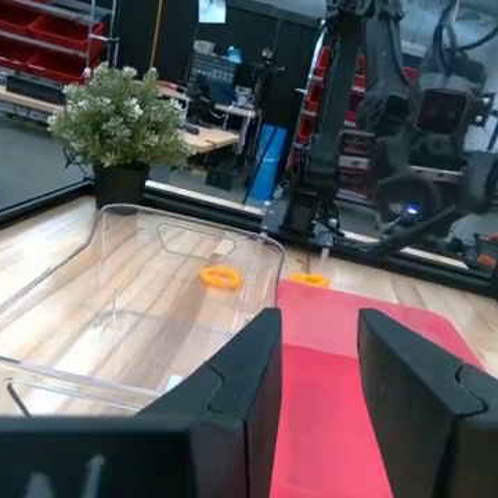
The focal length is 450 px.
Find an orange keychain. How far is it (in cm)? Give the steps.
Location: (220, 277)
Endpoints: (201, 277), (241, 277)
Size in pixels = 241 - 201 = 40 px
Physical size ~ 5.3 cm
Distance from the camera = focal length * physical size / size in pixels = 450 * 5.3 / 40 = 59.6 cm
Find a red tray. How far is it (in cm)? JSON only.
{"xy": [18, 20], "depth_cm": 334.8}
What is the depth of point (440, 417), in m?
0.063
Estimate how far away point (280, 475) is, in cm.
30.9
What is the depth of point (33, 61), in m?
3.429
